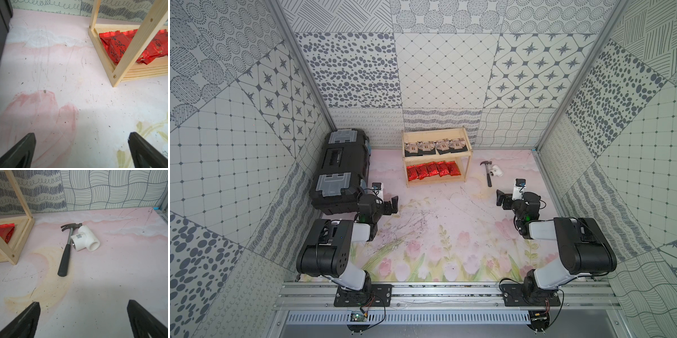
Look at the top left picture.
fingertips to the red tea bags located at (156, 46) along approach axis:
15.6 cm
horizontal and vertical fingertip correction for the red tea bags located at (156, 46):
right 15.7 cm / up 5.9 cm
